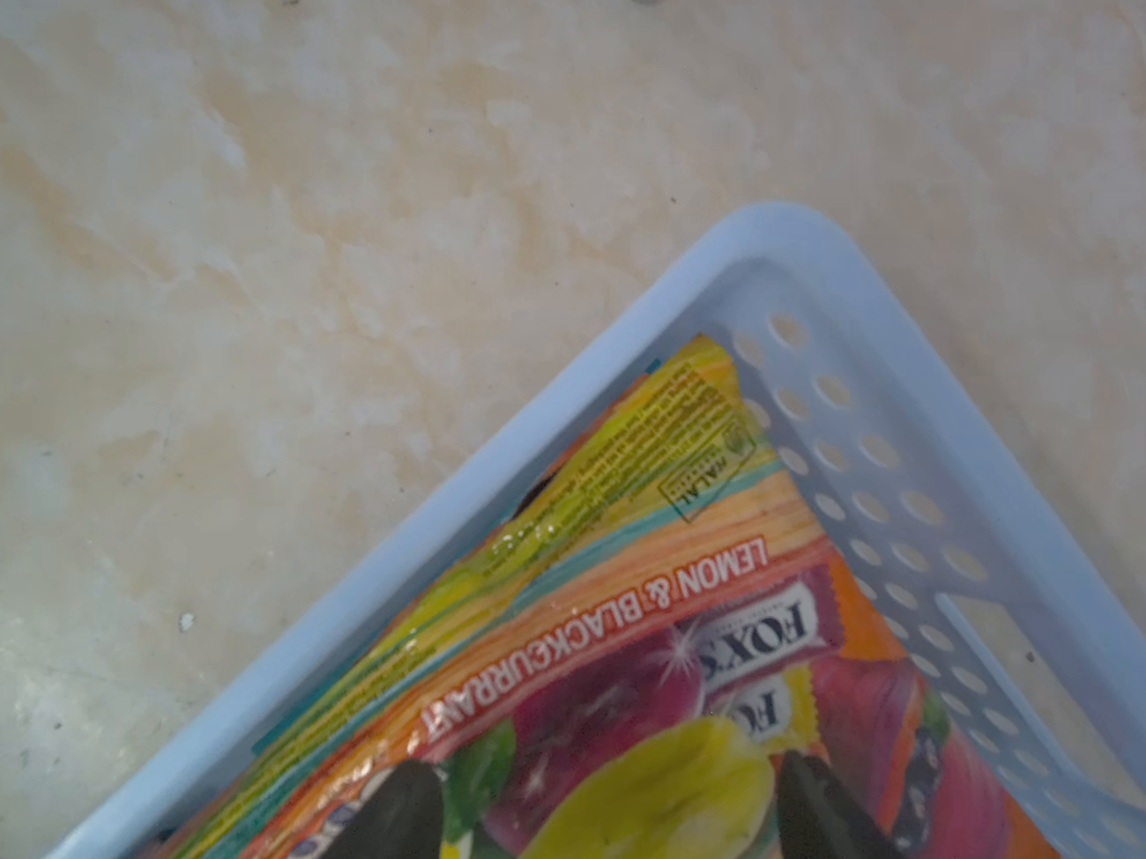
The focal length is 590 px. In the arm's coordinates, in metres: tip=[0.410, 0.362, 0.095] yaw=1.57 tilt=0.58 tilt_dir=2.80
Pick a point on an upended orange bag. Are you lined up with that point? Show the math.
Upended orange bag: at (656, 637)
Where the gripper would land: (609, 755)
Offset right in the picture ~ 0.009 m
Offset up in the picture ~ 0.017 m
Picture right, in the arm's axes = (cos(yaw), sin(yaw)) = (cos(1.57), sin(1.57)) = (0.001, 1.000)
Picture up, in the arm's axes = (-sin(yaw), cos(yaw)) = (-1.000, 0.001)
Move = offset right * picture right + offset up * picture up = 0.009 * (0.001, 1.000) + 0.017 * (-1.000, 0.001) = (-0.017, 0.009) m
Goal = tip + move = (0.410, 0.362) + (-0.017, 0.009) = (0.393, 0.371) m
Distance to move = sqrt((-0.017)**2 + 0.009**2) = 0.019 m
Lined up (within 0.02 m)? 0.019 < 0.02, so yes
